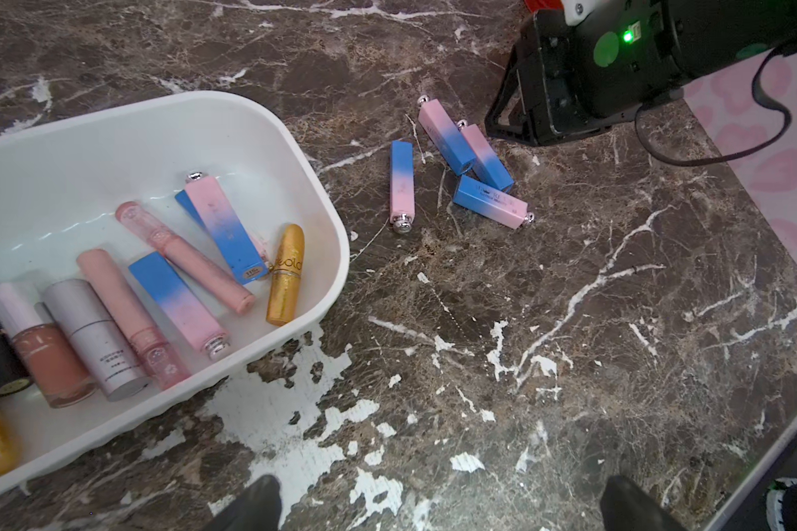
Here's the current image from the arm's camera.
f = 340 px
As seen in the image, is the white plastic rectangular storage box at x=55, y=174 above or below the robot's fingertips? above
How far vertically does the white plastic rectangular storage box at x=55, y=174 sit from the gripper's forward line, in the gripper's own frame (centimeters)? up 5.9 centimetres
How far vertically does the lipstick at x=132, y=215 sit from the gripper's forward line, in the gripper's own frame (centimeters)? up 3.1 centimetres
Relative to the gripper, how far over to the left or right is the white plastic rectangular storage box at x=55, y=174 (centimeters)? left 23.8 centimetres
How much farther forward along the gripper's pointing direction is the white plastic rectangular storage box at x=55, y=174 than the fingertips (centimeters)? approximately 15.5 centimetres
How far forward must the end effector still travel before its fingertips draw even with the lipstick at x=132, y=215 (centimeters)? approximately 17.2 centimetres
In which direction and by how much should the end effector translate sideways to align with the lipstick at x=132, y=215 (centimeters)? left 21.6 centimetres
